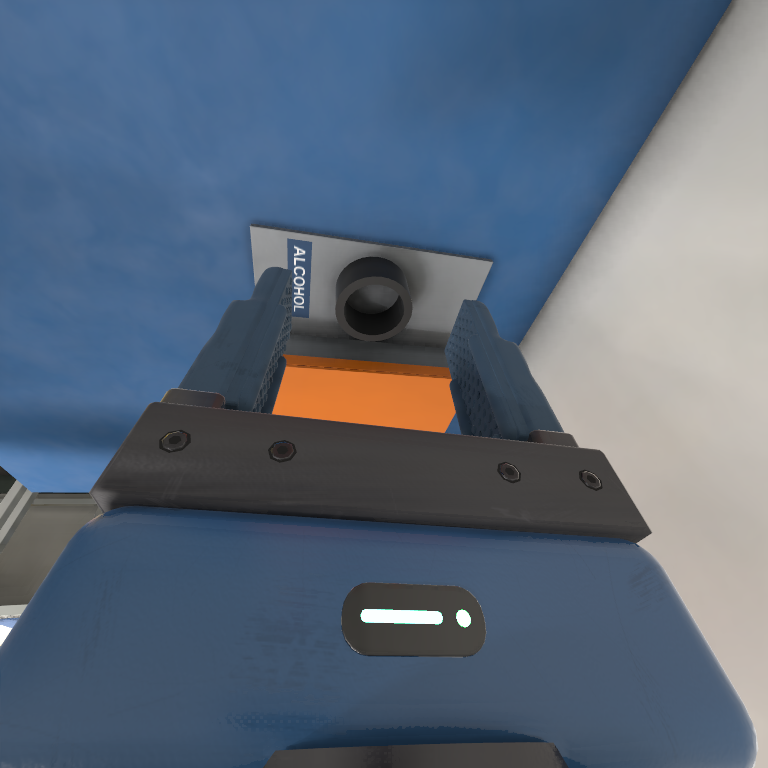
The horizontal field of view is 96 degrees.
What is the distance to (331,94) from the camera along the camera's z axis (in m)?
0.201

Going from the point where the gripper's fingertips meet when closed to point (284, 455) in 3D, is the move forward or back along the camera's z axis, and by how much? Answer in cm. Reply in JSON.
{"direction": "back", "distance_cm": 9.0}

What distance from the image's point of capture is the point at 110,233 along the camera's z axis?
246mm

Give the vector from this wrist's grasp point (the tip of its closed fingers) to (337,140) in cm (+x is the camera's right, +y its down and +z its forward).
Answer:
(-2.6, -12.3, 6.7)

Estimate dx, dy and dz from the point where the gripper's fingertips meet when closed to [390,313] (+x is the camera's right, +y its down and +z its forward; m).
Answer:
(0.009, -0.031, 0.151)

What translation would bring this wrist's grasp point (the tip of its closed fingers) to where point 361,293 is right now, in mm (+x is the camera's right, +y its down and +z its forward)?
(-15, -46, 143)

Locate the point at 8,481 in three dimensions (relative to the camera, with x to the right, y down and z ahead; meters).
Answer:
(-1.980, 0.514, 1.819)

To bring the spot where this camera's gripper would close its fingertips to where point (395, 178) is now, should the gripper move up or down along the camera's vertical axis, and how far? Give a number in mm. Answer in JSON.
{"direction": "up", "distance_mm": 110}

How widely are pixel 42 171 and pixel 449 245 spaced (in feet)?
0.895

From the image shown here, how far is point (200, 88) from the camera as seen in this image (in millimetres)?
194

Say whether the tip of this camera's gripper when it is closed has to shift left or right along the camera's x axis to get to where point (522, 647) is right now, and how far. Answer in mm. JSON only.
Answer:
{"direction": "right", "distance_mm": 22}

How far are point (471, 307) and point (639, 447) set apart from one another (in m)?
0.171

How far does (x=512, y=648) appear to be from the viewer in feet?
0.147

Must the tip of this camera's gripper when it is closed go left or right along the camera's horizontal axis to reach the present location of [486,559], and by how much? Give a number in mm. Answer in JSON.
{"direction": "right", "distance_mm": 19}

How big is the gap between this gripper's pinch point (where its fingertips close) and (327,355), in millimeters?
164

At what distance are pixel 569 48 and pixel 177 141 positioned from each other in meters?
0.235

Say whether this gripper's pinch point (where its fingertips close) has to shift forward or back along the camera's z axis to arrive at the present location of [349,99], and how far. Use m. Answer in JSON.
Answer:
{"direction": "forward", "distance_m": 0.053}

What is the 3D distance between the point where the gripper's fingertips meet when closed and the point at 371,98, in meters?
0.148

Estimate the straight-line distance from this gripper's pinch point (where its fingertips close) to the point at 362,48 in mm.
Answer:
157

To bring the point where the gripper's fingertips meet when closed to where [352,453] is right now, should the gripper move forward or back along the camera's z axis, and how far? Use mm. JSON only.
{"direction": "back", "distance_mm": 87}
